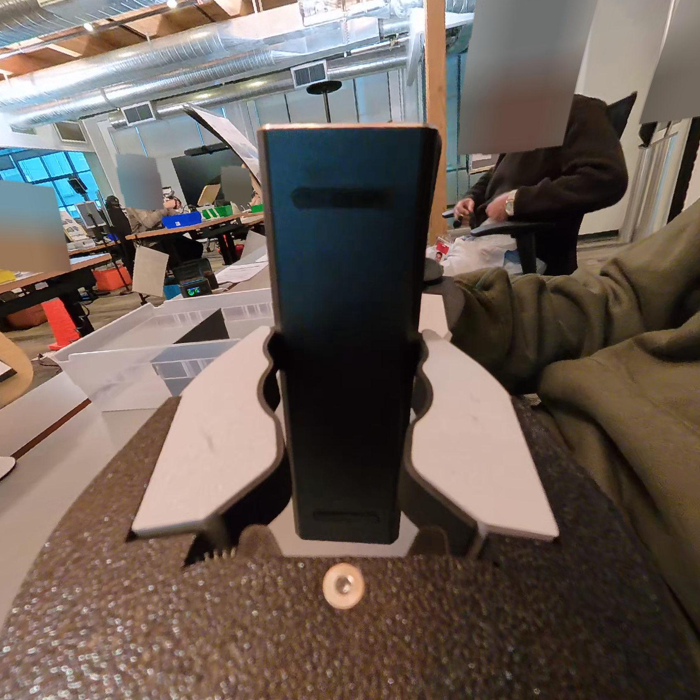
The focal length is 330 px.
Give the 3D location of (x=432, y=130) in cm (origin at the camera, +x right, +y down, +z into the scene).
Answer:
(2.1, -5.7, 8.8)

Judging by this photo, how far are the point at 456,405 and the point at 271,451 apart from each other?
0.048 meters

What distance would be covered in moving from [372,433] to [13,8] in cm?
498.3

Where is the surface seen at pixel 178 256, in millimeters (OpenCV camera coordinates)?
(-1778, -960, 3432)

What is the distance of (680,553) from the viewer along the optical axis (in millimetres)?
172

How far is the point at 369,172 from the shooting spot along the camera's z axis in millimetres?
92

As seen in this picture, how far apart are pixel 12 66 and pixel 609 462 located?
7651 mm

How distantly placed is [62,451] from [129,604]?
505 millimetres

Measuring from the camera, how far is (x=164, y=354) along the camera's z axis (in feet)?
1.362

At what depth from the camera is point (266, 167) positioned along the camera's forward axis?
0.093 m

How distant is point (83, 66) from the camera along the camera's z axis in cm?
470.4

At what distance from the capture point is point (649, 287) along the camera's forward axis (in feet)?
1.052

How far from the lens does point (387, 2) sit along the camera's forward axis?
409.0 centimetres

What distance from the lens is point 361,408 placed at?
0.124 m

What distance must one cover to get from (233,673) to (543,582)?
47 mm

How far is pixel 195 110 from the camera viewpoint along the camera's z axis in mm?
1089

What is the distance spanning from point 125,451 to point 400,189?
95 millimetres

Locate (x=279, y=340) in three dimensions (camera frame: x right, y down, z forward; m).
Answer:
(-0.025, -0.003, 0.117)
